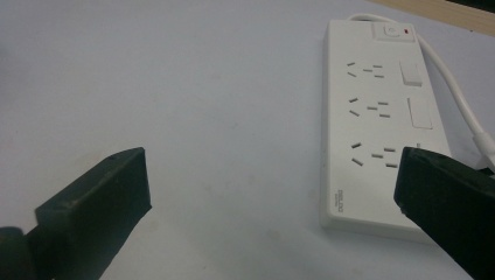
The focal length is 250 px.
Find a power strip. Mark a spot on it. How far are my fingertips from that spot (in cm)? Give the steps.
Where the fingertips would meet: at (267, 154), depth ≈ 11.2 cm
Power strip: at (381, 110), depth ≈ 20.2 cm
Forward = object depth - fingertip depth = 20.2 - 11.2 = 9.0 cm
Right of the fingertips ≈ 9.8 cm
Down from the fingertips ≈ -3.0 cm
Total distance = √(forward² + right² + down²) = √(9.0² + 9.8² + (-3.0)²) = 13.6 cm
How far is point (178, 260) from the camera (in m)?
0.17
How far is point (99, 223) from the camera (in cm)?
6.5
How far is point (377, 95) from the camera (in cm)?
21.1
